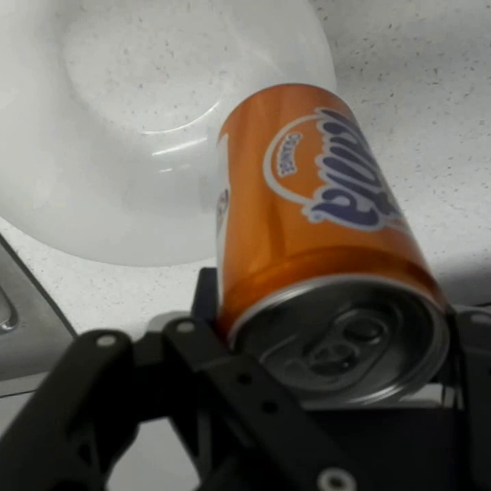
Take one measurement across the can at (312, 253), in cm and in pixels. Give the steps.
True size ≈ 5.6 cm
Edge pixels: (219, 299), (400, 210)
Apparent size = sqrt((400 - 219)^2 + (299 - 210)^2) = 202 px
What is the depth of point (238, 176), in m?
0.160
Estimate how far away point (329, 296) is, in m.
0.119
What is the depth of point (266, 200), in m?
0.141
